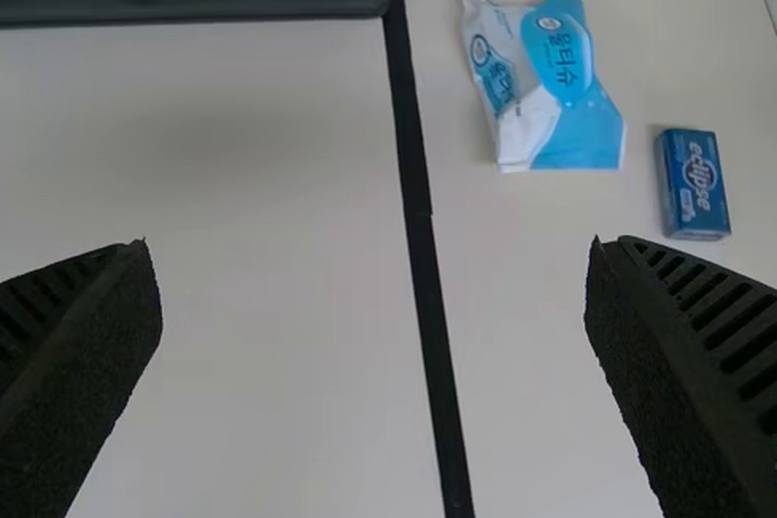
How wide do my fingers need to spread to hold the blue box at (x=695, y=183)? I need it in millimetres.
42 mm
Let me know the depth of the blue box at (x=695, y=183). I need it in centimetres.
43.0 cm
